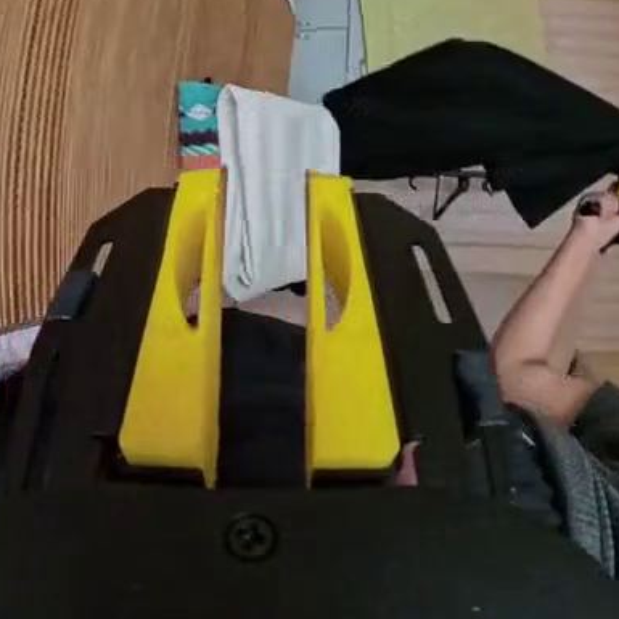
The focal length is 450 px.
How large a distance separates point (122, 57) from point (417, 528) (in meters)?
0.568

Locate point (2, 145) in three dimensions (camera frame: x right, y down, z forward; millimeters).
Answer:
(-273, -131, 325)

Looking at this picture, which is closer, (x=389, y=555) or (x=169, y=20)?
(x=389, y=555)

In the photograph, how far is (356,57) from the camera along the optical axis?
5.520ft

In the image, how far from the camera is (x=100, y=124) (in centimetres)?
45.3

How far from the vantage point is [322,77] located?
1.716 metres

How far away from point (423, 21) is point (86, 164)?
174.9 cm

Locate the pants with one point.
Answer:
(483, 140)

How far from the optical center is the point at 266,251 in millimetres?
670

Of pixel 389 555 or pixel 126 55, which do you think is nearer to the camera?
pixel 389 555

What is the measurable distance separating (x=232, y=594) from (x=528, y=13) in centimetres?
223.9

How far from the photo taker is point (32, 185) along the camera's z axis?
1.222 feet

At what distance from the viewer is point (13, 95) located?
0.321 m

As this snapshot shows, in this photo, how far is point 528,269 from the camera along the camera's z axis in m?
2.142

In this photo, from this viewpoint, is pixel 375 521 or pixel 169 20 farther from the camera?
pixel 169 20

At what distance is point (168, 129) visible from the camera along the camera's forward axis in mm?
595

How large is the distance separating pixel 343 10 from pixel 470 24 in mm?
568

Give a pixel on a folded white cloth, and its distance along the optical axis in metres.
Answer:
[270, 188], 0.650 metres

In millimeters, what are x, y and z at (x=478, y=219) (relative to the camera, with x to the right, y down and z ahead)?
(824, -403, 2103)
